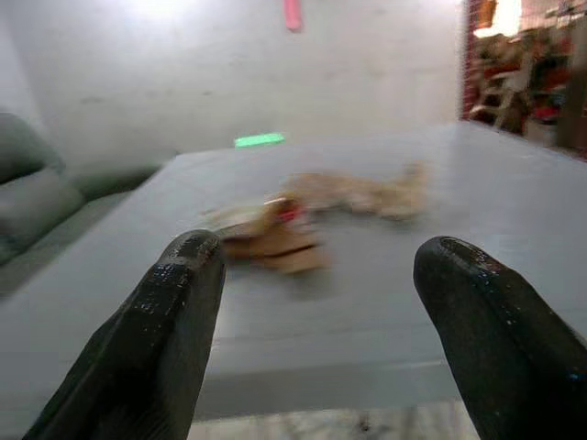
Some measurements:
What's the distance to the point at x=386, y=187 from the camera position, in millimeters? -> 457 mm
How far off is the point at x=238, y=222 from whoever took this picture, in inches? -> 15.8 in
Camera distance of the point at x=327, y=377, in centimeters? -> 24.4 cm
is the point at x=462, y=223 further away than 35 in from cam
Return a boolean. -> false
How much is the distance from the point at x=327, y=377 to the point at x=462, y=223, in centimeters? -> 26.5 cm
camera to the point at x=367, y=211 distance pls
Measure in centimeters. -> 46.4 cm
